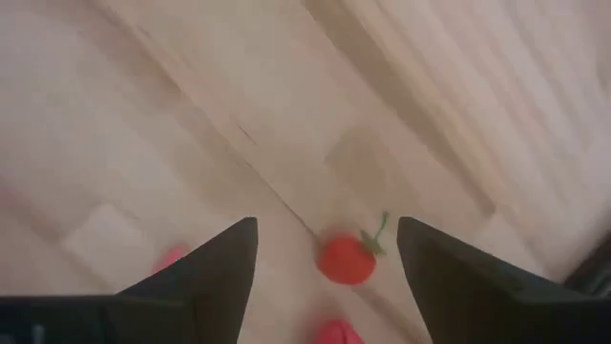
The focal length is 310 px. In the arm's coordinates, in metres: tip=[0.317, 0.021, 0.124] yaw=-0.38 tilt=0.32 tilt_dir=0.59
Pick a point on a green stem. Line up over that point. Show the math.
Green stem: at (373, 245)
Spot straight below the gripper: (285, 180)
Gap right in the picture ≈ 0.076 m
Gap up in the picture ≈ -0.056 m
Picture right, in the arm's axes = (cos(yaw), sin(yaw)) = (cos(-0.38), sin(-0.38)) = (0.929, -0.371)
Picture up, in the arm's axes = (-sin(yaw), cos(yaw)) = (0.371, 0.929)
Move = gap right * picture right + gap up * picture up = 0.076 * (0.929, -0.371) + (-0.056) * (0.371, 0.929) = (0.050, -0.080) m
New position = tip + move = (0.317, 0.021) + (0.050, -0.080) = (0.367, -0.059) m
Length of the move = sqrt(0.050^2 + (-0.080)^2) = 0.094 m
Already lined up (within 0.02 m)? 0.094 >= 0.02, so no
